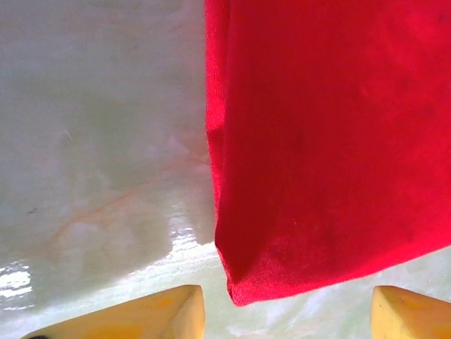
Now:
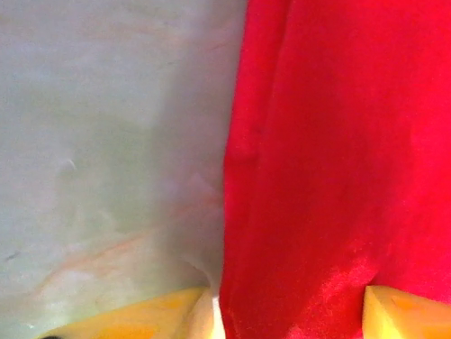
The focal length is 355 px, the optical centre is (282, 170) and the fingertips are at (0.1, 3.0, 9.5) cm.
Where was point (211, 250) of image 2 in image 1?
[196, 202]
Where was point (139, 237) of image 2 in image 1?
[132, 193]
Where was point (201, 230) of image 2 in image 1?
[184, 185]
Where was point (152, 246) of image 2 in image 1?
[144, 201]
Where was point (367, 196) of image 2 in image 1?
[326, 147]
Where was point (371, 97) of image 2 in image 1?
[312, 60]
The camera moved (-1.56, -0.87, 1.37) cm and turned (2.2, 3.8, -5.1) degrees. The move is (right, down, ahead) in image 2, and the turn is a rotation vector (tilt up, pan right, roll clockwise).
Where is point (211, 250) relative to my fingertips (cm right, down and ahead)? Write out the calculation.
In image 1: (196, 202)
Lens distortion: small
With the camera's turn undone = (196, 202) rotated by (-2.2, -3.8, 5.1) degrees = (167, 207)
Disparity in x = 167 − 211 = -44 px
Pixels from centre = 167 − 282 = -115 px
Depth = (focal length × move right − pixels from centre × move ahead) ÷ disparity = (355 × (-1.56) − (-115) × 1.37) ÷ (-44) = (-553.8 − (-157.55)) ÷ (-44) = -396.25 ÷ (-44) = 9.0 cm
Right of the camera = (x − centre x) × depth ÷ focal length = (211 − 282) × 9.0 ÷ 355 = -1.8 cm
Down from the camera = (y − centre y) × depth ÷ focal length = (250 − 170) × 9.0 ÷ 355 = 2.0 cm
Offset = (right, down, depth) − fingertips = (-1.8, 2.0, 9.0) − (0.1, 3.0, 9.5) = (-1.9, -1.0, -0.5) cm
Between the fingers? maybe
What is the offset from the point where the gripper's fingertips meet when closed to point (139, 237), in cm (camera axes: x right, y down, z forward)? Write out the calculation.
In image 1: (132, 193)
Lens distortion: small
With the camera's turn undone = (132, 193) rotated by (-2.2, -3.8, 5.1) degrees = (101, 193)
Disparity in y = 193 − 237 = -44 px
Pixels from centre = 193 − 170 = 23 px
Depth = (focal length × move down − pixels from centre × move ahead) ÷ disparity = (355 × (-0.87) − 23 × 1.37) ÷ (-44) = (-308.85 − 31.51) ÷ (-44) = -340.36 ÷ (-44) = 7.7 cm
Right of the camera = (x − centre x) × depth ÷ focal length = (139 − 282) × 7.7 ÷ 355 = -3.1 cm
Down from the camera = (y − centre y) × depth ÷ focal length = (237 − 170) × 7.7 ÷ 355 = 1.5 cm
Offset = (right, down, depth) − fingertips = (-3.1, 1.5, 7.7) − (0.1, 3.0, 9.5) = (-3.2, -1.5, -1.8) cm
Between the fingers? no
